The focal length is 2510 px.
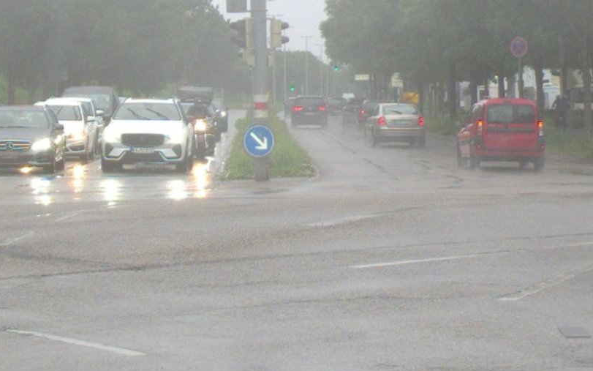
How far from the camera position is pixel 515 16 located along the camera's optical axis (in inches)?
3122

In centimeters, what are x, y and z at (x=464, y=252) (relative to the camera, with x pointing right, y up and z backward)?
(133, -52, -1978)

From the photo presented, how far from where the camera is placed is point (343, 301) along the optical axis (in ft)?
53.4

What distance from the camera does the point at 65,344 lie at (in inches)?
555

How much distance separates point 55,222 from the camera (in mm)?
22947

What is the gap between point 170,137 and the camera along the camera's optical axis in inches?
2175

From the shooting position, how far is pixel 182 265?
60.8ft

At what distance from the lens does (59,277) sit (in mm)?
17787

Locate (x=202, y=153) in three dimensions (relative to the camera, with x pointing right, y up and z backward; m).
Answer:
(-2.08, 0.71, -55.41)

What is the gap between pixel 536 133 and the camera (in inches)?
2196

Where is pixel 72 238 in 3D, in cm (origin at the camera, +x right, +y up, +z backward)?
(-189, -45, -2113)

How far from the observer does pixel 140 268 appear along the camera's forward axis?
18448 millimetres
